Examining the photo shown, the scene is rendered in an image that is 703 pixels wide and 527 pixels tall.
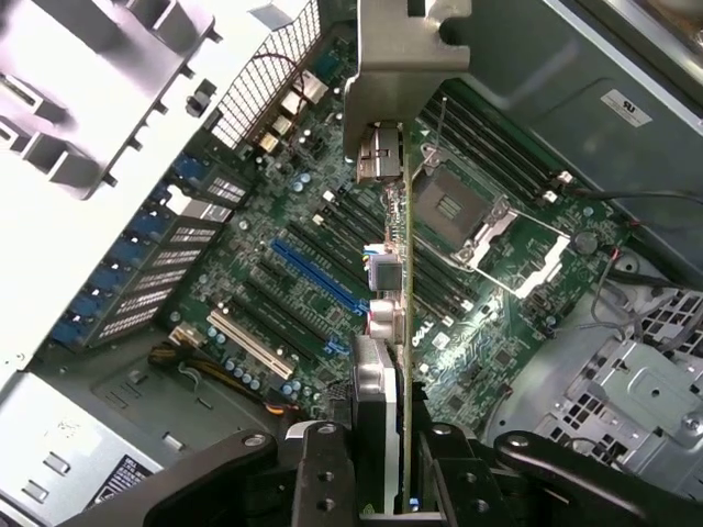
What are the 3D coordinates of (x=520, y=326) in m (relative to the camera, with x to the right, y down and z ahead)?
(0.150, 0.051, 0.382)

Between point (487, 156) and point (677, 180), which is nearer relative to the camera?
point (677, 180)

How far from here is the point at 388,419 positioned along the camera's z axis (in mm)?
120

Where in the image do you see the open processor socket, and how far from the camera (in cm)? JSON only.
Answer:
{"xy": [462, 210], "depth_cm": 37.3}

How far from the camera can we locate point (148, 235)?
0.26m

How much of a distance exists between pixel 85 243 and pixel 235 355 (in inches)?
7.18

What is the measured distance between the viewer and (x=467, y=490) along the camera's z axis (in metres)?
0.08

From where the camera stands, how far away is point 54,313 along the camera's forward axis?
0.747 ft

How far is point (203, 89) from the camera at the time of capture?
0.727 feet

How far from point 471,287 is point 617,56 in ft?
0.67

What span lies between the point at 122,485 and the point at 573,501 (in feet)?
0.79

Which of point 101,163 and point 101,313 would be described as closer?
point 101,313

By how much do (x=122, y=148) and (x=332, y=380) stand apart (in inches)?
11.03

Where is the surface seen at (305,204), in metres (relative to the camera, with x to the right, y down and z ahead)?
(-0.038, -0.055, 0.372)

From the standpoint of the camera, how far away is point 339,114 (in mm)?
367

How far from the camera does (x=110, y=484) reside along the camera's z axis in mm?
238

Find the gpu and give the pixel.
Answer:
(402,318)

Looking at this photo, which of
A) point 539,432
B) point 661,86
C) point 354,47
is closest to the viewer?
point 661,86

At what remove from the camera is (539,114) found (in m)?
0.34
